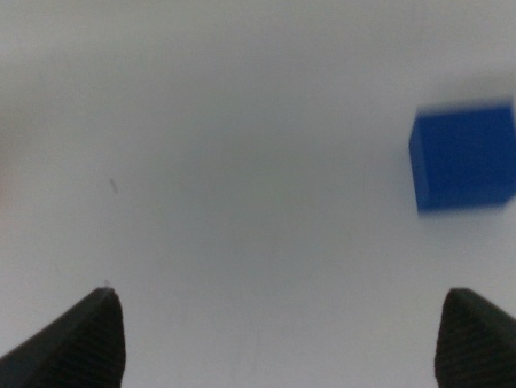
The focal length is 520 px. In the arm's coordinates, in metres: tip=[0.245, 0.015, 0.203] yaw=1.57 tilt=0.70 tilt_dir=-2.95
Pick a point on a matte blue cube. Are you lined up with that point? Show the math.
Matte blue cube: at (467, 157)
Where the gripper would land if lowered straight down: (319, 359)
Offset right in the picture: about 0.086 m
Offset up in the picture: about 0.103 m
Picture right, in the arm's axes = (cos(yaw), sin(yaw)) = (cos(1.57), sin(1.57)) = (0.001, 1.000)
Picture up, in the arm's axes = (-sin(yaw), cos(yaw)) = (-1.000, 0.001)
Move = offset right * picture right + offset up * picture up = 0.086 * (0.001, 1.000) + 0.103 * (-1.000, 0.001) = (-0.103, 0.086) m
New position = tip + move = (0.245, 0.015) + (-0.103, 0.086) = (0.142, 0.101) m
Length of the move = sqrt((-0.103)^2 + 0.086^2) = 0.134 m
Lined up (within 0.02 m)? 0.134 >= 0.02, so no
